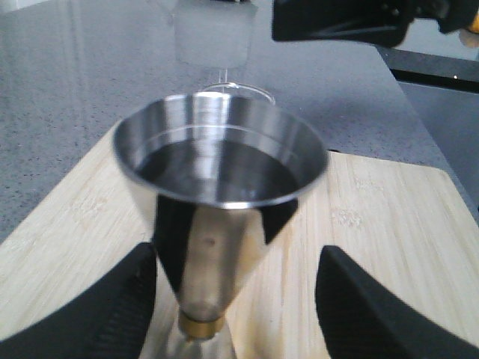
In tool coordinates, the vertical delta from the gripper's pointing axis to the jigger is 1.3 inches up.
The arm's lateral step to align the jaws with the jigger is 0.2 inches to the left.
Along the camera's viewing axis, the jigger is 4.2 inches out.
